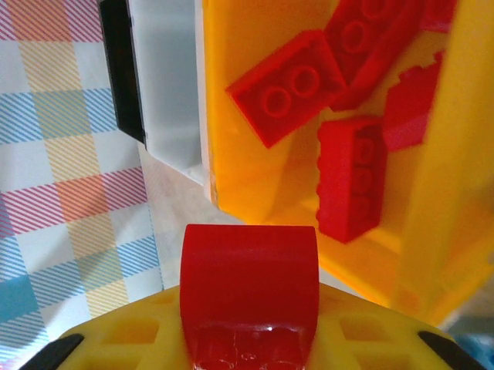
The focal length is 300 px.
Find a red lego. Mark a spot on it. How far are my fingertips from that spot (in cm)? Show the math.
Where the fingertips would meet: at (248, 300), depth ~ 9.3 cm
Red lego: at (353, 153), depth ~ 14.8 cm
Ahead = object depth - fingertip depth = 14.8 - 9.3 = 5.5 cm
Right of the fingertips ~ 5.2 cm
Down from the fingertips ~ -5.1 cm
Total distance = sqrt(ahead**2 + right**2 + down**2) = sqrt(5.5**2 + 5.2**2 + (-5.1)**2) = 9.1 cm
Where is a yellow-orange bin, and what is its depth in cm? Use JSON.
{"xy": [428, 257], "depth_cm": 8.2}
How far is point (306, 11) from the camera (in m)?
0.16
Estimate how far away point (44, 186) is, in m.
0.59
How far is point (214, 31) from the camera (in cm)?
13.9
